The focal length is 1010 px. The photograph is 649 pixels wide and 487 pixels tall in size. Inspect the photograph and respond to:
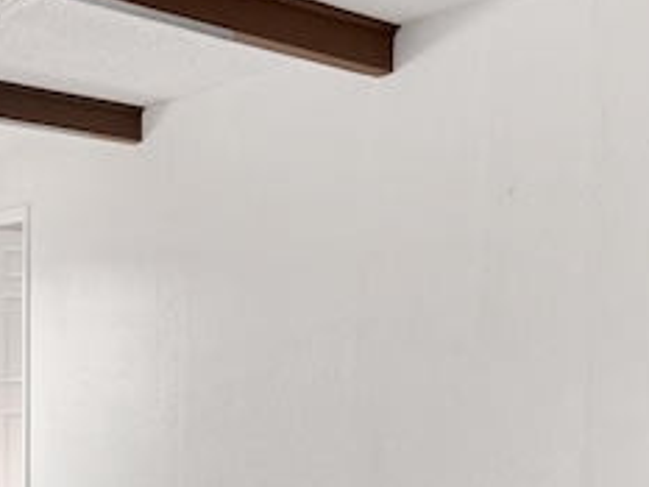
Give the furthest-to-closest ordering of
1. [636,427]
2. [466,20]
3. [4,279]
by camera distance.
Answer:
1. [4,279]
2. [466,20]
3. [636,427]

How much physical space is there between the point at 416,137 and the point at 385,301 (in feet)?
2.10

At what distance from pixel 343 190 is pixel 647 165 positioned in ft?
4.13

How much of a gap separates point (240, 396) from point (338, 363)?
620 millimetres

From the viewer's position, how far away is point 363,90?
424 centimetres

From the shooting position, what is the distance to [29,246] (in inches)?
236

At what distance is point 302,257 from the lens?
4411mm

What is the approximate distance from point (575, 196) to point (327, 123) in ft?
3.94

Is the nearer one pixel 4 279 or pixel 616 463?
pixel 616 463

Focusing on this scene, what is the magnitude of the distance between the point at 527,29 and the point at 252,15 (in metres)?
0.95

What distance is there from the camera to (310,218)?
439 centimetres

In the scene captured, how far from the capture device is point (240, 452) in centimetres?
458

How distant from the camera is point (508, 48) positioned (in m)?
3.81

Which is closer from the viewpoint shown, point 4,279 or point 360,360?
point 360,360

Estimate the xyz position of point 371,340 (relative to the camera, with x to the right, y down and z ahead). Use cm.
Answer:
(18, 39, 411)

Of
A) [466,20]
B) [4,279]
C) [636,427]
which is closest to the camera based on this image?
[636,427]

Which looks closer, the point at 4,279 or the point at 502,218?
the point at 502,218

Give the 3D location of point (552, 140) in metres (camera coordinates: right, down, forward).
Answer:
(0.75, -0.33, 3.64)

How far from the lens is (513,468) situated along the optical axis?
362 centimetres

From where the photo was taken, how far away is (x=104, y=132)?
5150mm

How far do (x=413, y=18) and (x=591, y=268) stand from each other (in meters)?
1.22

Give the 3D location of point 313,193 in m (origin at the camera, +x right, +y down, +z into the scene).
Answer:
(-0.06, -0.21, 4.39)

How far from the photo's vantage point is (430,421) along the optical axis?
12.7 feet
